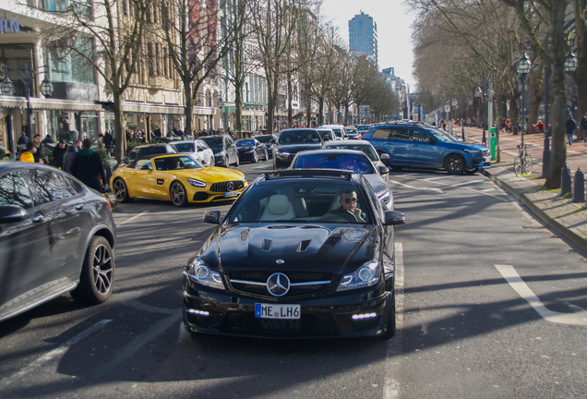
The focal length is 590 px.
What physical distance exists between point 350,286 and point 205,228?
7244 mm

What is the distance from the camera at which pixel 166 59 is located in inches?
1994

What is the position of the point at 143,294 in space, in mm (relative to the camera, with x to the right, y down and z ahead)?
(-1706, 1076, 6758)

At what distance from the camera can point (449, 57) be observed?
5994 centimetres

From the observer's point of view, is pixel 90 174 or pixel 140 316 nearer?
pixel 140 316

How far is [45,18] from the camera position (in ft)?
97.9

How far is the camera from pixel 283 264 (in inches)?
182

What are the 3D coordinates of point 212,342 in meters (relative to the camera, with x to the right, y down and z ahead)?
(-0.68, 1.21, 5.04)

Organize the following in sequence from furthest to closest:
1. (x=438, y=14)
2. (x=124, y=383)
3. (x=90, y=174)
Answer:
(x=438, y=14) → (x=90, y=174) → (x=124, y=383)

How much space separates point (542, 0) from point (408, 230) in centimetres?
836

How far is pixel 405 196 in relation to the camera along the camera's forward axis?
16422mm

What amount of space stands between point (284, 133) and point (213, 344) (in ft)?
63.5

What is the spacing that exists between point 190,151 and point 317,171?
57.8ft

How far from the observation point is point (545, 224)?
38.5 feet

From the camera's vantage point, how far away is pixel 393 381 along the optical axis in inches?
164

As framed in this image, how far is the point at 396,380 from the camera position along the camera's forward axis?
419 cm

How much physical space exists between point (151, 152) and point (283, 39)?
93.9 ft

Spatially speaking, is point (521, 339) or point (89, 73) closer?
point (521, 339)

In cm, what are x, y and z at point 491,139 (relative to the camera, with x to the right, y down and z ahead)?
(938, -287, 2816)

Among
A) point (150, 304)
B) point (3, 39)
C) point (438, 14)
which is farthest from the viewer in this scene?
point (438, 14)

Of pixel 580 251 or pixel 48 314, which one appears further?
pixel 580 251

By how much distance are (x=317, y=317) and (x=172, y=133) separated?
3374cm

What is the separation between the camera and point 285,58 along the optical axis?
150ft
